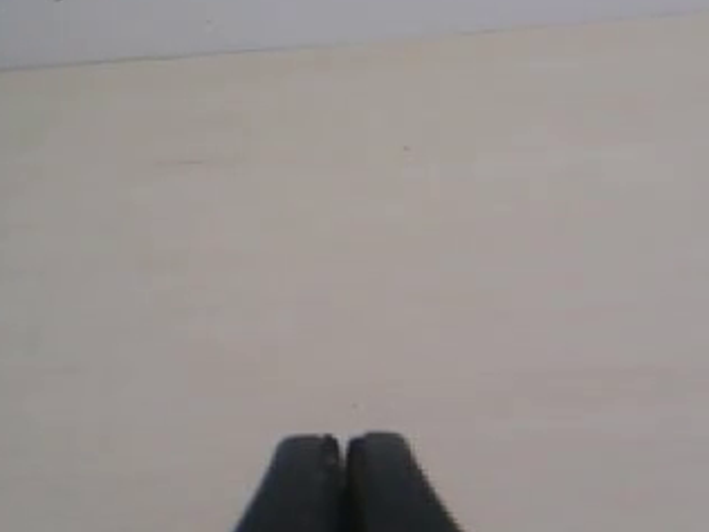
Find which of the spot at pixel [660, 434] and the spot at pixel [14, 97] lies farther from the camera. spot at pixel [14, 97]
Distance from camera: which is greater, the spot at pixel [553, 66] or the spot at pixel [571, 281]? spot at pixel [553, 66]
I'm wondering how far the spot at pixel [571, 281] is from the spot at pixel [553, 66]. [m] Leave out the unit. 0.215
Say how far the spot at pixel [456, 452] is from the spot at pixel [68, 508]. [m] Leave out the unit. 0.134
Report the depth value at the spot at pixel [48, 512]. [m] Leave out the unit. 0.375
